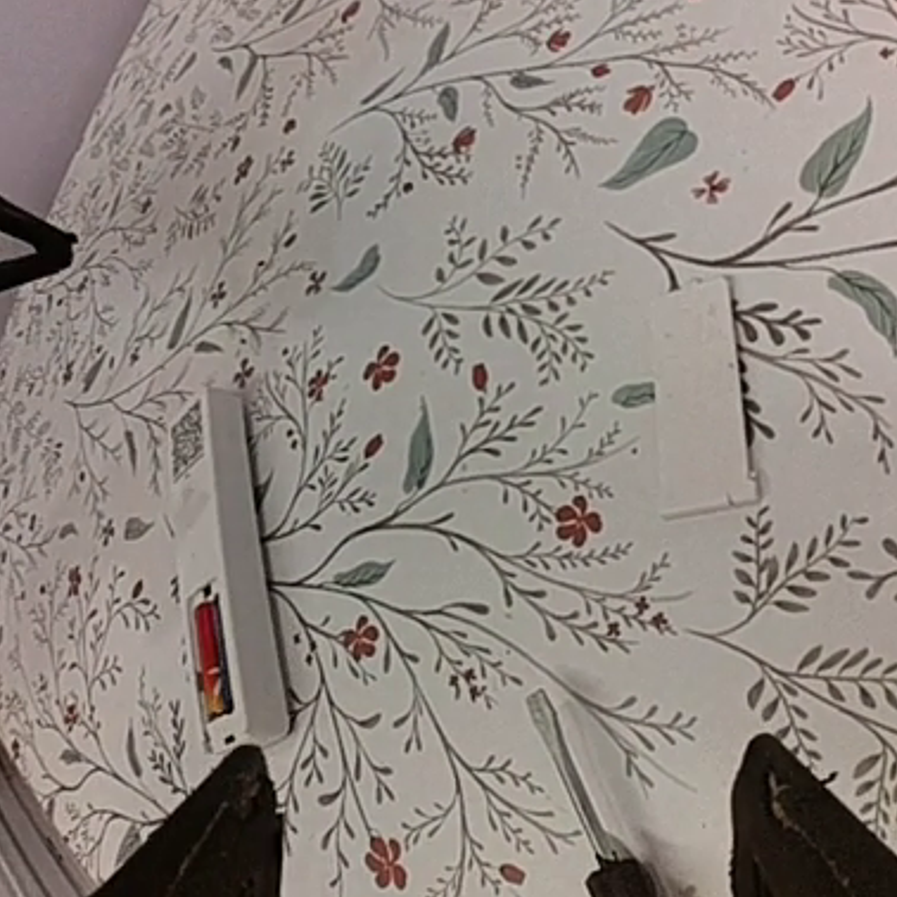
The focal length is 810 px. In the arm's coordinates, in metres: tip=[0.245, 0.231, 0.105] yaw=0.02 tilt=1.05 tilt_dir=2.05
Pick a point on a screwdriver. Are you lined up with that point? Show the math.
Screwdriver: at (622, 893)
Going straight down, the gripper lands at: (772, 743)
Offset right in the image: about -0.034 m
Offset up in the image: about -0.033 m
Image right, in the arm's axes = (cos(yaw), sin(yaw)) = (cos(0.02), sin(0.02)) = (1.000, 0.020)
Image up, in the arm's axes = (-sin(yaw), cos(yaw)) = (-0.020, 1.000)
Move = offset right * image right + offset up * image up = -0.034 * (1.000, 0.020) + (-0.033) * (-0.020, 1.000) = (-0.033, -0.034) m
Goal = tip + move = (0.245, 0.231) + (-0.033, -0.034) = (0.212, 0.197) m
Length of the move = sqrt((-0.033)^2 + (-0.034)^2) = 0.047 m
Lined up (within 0.02 m)? 0.047 >= 0.02, so no
